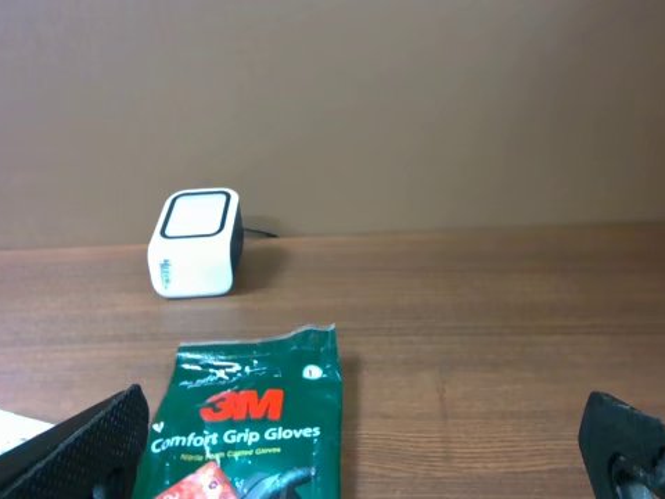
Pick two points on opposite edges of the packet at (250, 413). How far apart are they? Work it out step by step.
Physical size ≈ 13.2 cm
Edge pixels: (157, 413), (340, 413)
Size in pixels = 340 - 157 = 183 px
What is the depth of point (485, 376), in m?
0.365
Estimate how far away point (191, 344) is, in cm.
38.6
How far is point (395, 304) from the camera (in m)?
0.467
